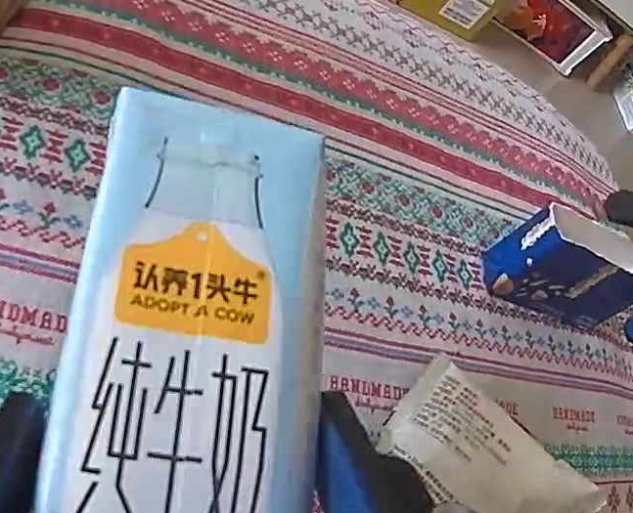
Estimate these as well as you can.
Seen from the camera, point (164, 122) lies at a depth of 11.7 centimeters.
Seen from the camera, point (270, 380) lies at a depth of 10.2 centimeters.
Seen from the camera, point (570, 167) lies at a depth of 40.8 centimeters.
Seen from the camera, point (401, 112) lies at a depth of 32.9 centimeters.
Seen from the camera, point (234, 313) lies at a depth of 10.5 centimeters.
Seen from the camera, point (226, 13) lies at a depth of 29.0 centimeters.
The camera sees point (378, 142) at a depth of 30.8 centimeters.
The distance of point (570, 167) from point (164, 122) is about 36.5 centimeters.
